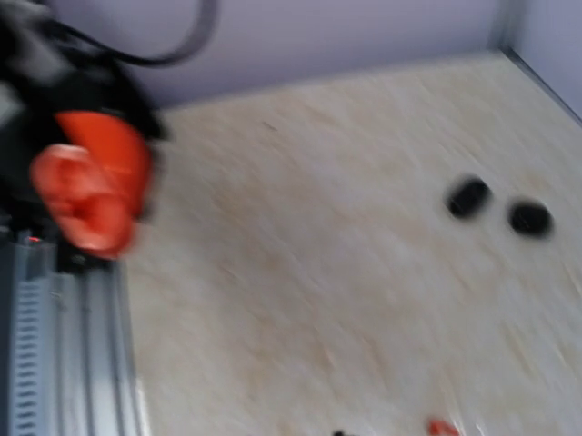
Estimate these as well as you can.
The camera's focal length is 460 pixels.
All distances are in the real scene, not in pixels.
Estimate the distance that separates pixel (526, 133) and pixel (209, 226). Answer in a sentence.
The direct distance between pixel (526, 133) and pixel (209, 226) works out to 48.5 centimetres.
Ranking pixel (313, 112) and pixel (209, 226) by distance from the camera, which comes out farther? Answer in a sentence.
Depth comparison of pixel (313, 112) and pixel (209, 226): the farther is pixel (313, 112).
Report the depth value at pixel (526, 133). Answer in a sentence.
The estimated depth of pixel (526, 133) from the camera is 64.9 centimetres.
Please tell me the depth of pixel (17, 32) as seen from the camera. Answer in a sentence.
The estimated depth of pixel (17, 32) from the camera is 18.2 centimetres.
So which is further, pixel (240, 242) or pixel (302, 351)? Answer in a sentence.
Seen from the camera, of pixel (240, 242) and pixel (302, 351) the further one is pixel (240, 242).
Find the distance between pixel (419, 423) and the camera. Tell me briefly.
Looking through the camera, pixel (419, 423) is about 39.4 centimetres away.
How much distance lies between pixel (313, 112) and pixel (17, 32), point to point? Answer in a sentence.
Measured point to point, pixel (313, 112) and pixel (17, 32) are 53.4 centimetres apart.
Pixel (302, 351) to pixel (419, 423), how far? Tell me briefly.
The estimated distance from pixel (419, 423) to pixel (302, 351) is 13.0 centimetres.
